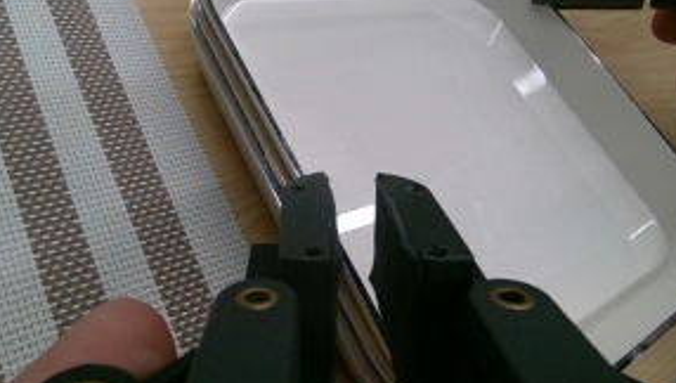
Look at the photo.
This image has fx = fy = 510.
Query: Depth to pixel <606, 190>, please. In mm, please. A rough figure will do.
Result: ~206 millimetres
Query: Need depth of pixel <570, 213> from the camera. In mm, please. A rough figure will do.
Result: ~191 millimetres
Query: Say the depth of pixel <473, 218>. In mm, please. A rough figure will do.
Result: ~172 millimetres
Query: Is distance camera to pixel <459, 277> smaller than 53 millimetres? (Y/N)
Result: N
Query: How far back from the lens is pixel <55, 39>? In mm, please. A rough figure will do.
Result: ~140 millimetres
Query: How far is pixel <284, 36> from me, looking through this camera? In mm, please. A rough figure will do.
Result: ~173 millimetres
